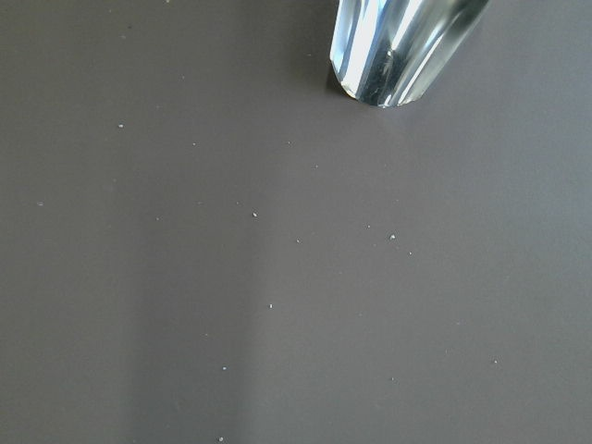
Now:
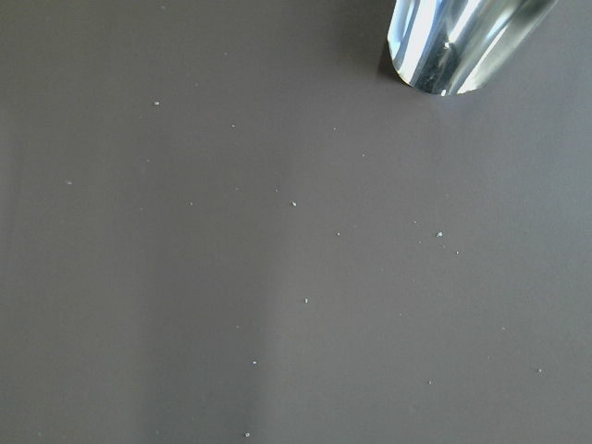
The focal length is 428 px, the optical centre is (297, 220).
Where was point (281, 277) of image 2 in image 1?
[246, 285]
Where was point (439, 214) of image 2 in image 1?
[391, 217]
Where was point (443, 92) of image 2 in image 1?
[387, 101]
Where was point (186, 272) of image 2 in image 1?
[155, 284]
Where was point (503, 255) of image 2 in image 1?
[453, 254]
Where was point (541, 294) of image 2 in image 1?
[491, 289]
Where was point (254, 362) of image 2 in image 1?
[224, 367]
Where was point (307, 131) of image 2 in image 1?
[263, 146]
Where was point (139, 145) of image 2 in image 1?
[105, 166]
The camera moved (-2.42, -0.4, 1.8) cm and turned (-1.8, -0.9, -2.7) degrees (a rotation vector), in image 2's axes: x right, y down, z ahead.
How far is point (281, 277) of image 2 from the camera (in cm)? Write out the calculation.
Same point in image 1: (246, 285)
Lens distortion: small
Corrected for the turn = (246, 285) rotated by (1.8, 0.9, 2.7) degrees = (250, 269)
Disparity in x = 250 − 281 = -31 px
Pixels from centre = 250 − 297 = -47 px
Depth = (focal length × move right − pixels from centre × move ahead) ÷ disparity = (428 × (-2.42) − (-47) × 1.8) ÷ (-31) = (-1035.76 − (-84.6)) ÷ (-31) = -951.16 ÷ (-31) = 30.7 cm
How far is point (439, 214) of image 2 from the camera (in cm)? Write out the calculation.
Same point in image 1: (391, 217)
Lens distortion: small
Corrected for the turn = (391, 217) rotated by (1.8, 0.9, 2.7) degrees = (398, 208)
Disparity in x = 398 − 439 = -41 px
Pixels from centre = 398 − 297 = 101 px
Depth = (focal length × move right − pixels from centre × move ahead) ÷ disparity = (428 × (-2.42) − 101 × 1.8) ÷ (-41) = (-1035.76 − 181.8) ÷ (-41) = -1217.56 ÷ (-41) = 29.7 cm
